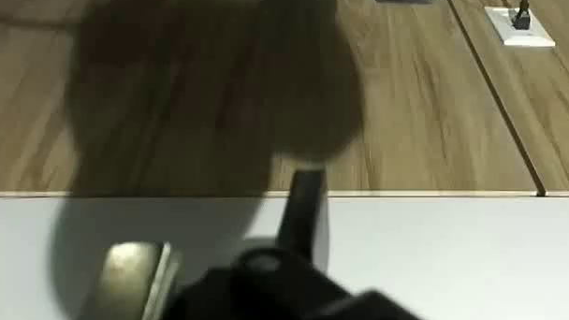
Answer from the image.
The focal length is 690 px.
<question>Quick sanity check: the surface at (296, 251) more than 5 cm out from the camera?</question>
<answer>yes</answer>
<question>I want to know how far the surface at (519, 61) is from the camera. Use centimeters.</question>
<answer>95.9 cm</answer>
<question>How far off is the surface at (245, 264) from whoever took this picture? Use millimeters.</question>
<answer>118 mm</answer>
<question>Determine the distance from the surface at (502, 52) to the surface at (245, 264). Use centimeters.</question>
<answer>94.2 cm</answer>
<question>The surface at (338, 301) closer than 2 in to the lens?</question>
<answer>no</answer>
